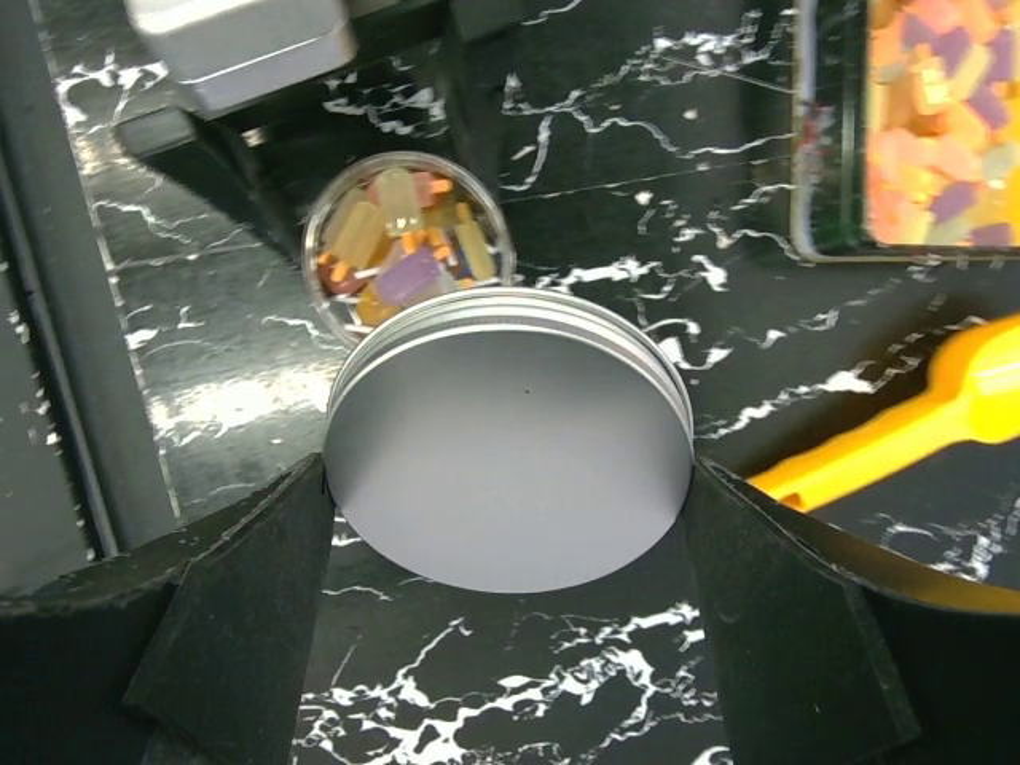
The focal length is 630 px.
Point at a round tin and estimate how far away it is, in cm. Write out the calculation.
Location: (507, 453)
Edges: (325, 439), (692, 439)
Apparent size = 692 − 325 = 367 px
Actual size ≈ 7.8 cm
Depth = focal length × actual size / apparent size = 630 × 7.8 / 367 = 13.4 cm
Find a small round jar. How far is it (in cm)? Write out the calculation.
Location: (367, 274)
Edges: (305, 272), (494, 199)
Apparent size = √((494 − 305)² + (272 − 199)²) = 203 px
Actual size ≈ 8.7 cm
Depth = focal length × actual size / apparent size = 630 × 8.7 / 203 = 27.0 cm
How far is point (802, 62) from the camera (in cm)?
31.8
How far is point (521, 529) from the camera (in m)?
0.146
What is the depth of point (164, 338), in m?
0.289
